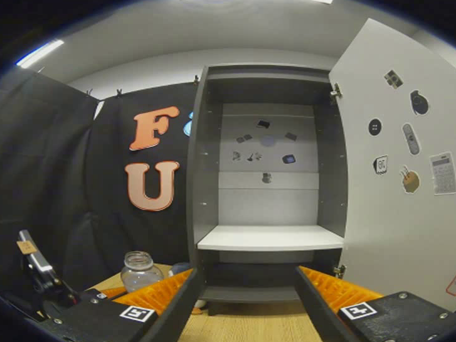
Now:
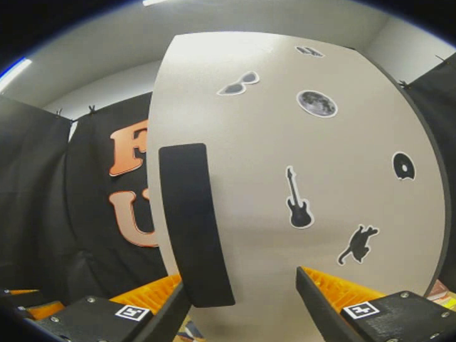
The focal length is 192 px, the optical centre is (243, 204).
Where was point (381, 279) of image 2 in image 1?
[328, 248]
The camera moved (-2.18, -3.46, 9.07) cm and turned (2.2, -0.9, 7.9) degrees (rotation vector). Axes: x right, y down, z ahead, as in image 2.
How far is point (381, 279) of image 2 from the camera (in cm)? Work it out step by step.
Match in image 1: (328, 248)
Lens distortion: too large to triangulate
Depth by eye: about 15.3 cm
